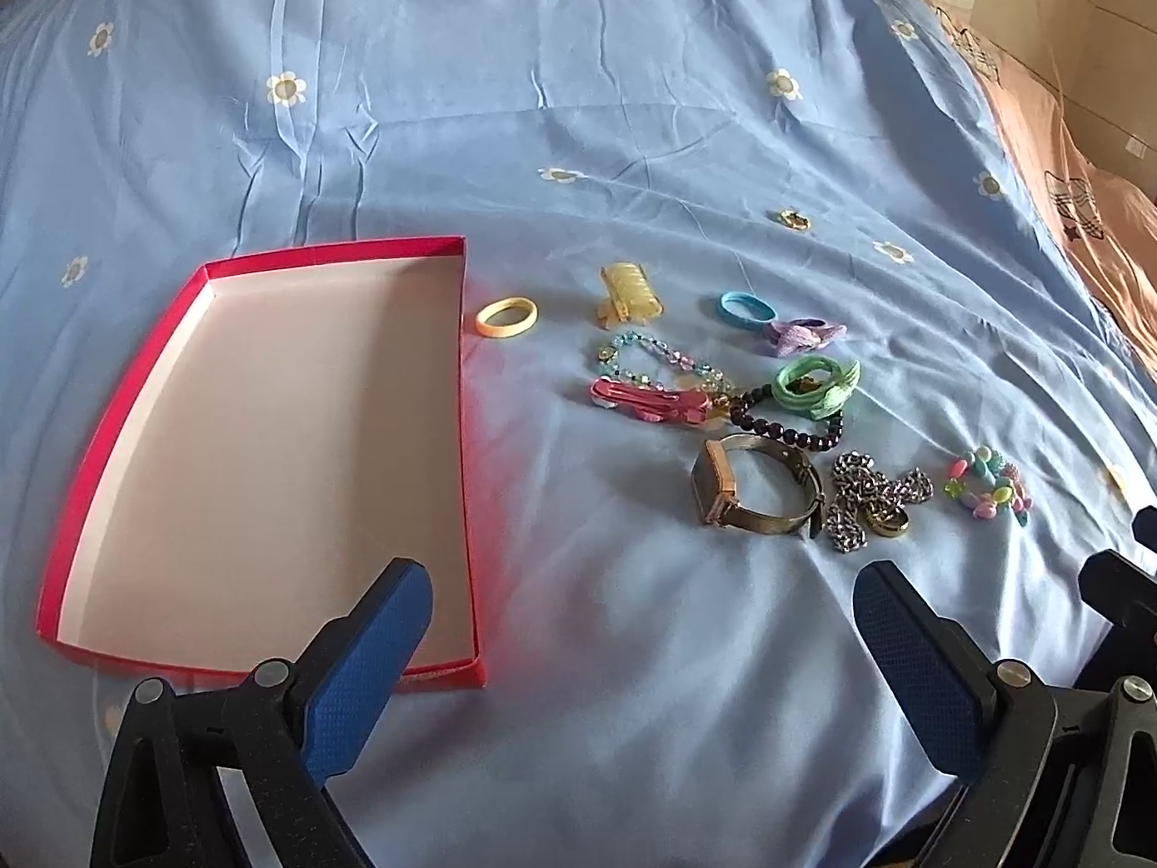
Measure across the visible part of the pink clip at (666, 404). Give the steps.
True size ≈ 5.9 cm
Edge pixels: (591, 394), (708, 410)
Apparent size = sqrt((708 - 591)^2 + (410 - 394)^2) = 118 px
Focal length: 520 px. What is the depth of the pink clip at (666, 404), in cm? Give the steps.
Distance from the camera = focal length * true size / apparent size = 520 * 5.9 / 118 = 26.0 cm
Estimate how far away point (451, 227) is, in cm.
36.2
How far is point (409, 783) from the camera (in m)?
0.12
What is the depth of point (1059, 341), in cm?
46.0
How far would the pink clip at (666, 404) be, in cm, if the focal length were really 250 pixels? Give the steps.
Distance from the camera = focal length * true size / apparent size = 250 * 5.9 / 118 = 12.5 cm
